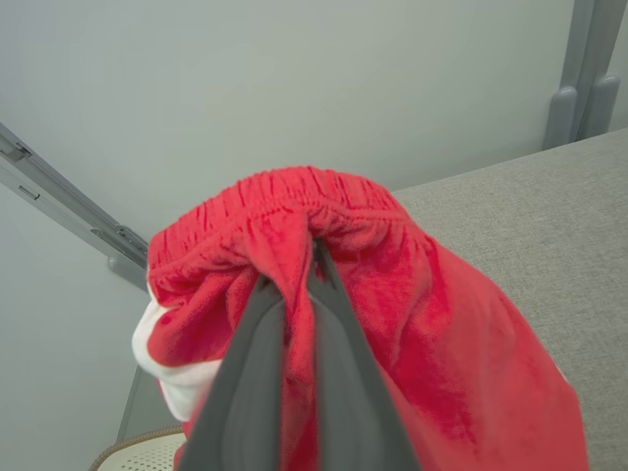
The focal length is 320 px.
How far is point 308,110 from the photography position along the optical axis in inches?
21.34

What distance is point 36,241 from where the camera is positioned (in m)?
0.536

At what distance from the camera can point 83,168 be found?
0.618 meters

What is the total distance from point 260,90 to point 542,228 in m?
0.432

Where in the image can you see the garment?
(367, 307)

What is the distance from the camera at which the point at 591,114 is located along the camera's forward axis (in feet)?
1.810

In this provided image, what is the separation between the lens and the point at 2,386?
437 millimetres

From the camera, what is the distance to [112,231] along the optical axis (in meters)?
0.703

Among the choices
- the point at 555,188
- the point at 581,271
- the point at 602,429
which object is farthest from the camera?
the point at 555,188

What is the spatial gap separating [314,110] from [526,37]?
0.324 m

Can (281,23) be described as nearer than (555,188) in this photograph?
No

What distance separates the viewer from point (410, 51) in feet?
1.562

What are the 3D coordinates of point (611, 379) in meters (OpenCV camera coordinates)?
(0.183, 0.089, 0.204)

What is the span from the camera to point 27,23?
0.413 meters

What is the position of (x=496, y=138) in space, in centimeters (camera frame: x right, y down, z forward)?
(33.1, -17.7, 59.5)

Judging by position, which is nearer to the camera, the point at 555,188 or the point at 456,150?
the point at 555,188

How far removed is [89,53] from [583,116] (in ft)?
2.700

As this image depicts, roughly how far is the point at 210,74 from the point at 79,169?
36.9cm
